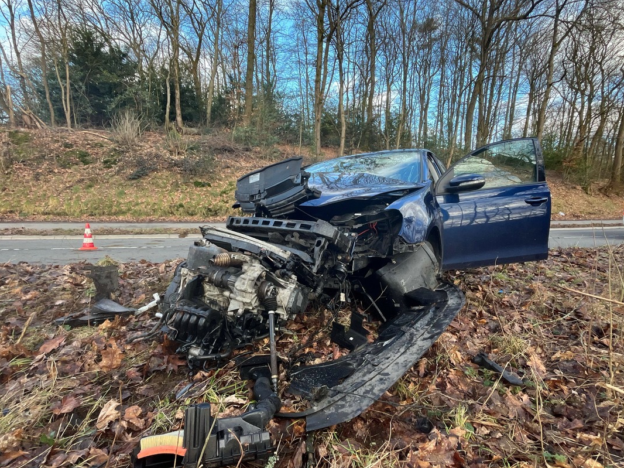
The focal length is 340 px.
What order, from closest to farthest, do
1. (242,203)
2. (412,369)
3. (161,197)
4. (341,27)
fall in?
(412,369)
(242,203)
(161,197)
(341,27)

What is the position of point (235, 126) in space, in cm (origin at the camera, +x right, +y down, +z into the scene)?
(-415, -582, 1868)

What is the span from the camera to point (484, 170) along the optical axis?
430cm

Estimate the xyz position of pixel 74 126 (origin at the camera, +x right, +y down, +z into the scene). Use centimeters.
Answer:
(-1234, -559, 1788)

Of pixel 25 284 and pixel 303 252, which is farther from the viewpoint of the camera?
pixel 25 284

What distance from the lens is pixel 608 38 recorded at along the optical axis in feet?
60.5

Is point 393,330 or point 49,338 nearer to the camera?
point 393,330

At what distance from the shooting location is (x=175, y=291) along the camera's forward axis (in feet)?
9.31

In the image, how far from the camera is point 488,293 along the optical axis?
4.12m

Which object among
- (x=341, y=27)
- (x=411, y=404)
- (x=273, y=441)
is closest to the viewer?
(x=273, y=441)

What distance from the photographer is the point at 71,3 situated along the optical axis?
17407 millimetres

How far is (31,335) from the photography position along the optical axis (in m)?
3.12

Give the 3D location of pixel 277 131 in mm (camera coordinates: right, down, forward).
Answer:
(-2102, -6204, 20818)

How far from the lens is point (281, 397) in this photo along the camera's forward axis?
2.20 metres

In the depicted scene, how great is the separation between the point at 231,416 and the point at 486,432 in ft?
4.93

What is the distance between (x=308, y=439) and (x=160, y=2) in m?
21.5

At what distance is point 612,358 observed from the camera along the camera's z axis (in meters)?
2.20

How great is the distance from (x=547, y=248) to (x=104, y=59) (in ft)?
73.4

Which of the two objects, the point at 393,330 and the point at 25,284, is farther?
the point at 25,284

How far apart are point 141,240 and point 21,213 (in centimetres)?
587

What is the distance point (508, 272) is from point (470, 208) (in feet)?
6.18

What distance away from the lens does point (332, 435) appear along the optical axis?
6.23 ft

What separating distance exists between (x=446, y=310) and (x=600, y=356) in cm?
115
